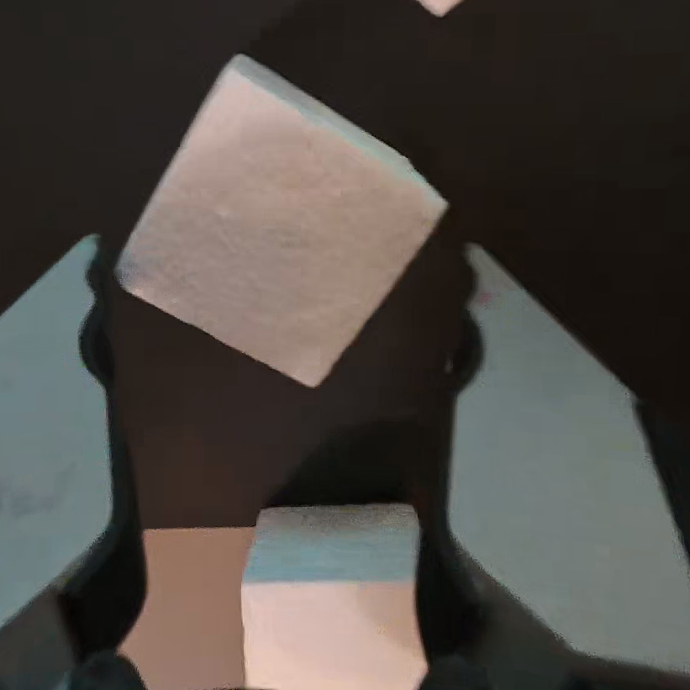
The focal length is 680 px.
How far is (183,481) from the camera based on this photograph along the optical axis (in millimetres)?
203

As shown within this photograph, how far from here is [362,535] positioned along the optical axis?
0.653ft

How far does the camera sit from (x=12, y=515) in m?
0.072

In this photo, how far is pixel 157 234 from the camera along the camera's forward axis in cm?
12.8

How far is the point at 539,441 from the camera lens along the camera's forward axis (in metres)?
0.088
